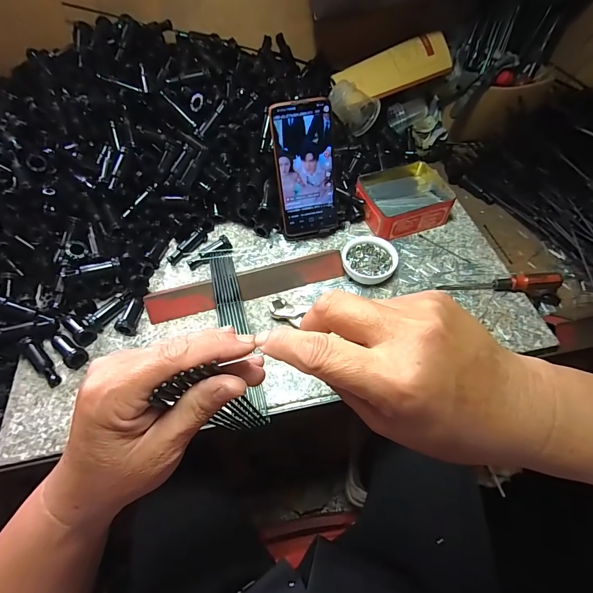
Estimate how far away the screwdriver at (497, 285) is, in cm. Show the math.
Opposite edges: (434, 288), (563, 280)
Actual size across the line of sight ≈ 16.8 cm
Size in pixels = √((563 - 434)² + (288 - 280)²) = 129 px
Focal length ≈ 350 px
Depth = focal length · actual size / size in pixels = 350 · 16.8 / 129 = 45.6 cm
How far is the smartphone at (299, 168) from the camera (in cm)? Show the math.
Opposite edges: (298, 100), (315, 235)
Actual size across the line of sight ≈ 18.2 cm
Size in pixels = √((315 - 298)² + (235 - 100)²) = 136 px
Depth = focal length · actual size / size in pixels = 350 · 18.2 / 136 = 46.8 cm
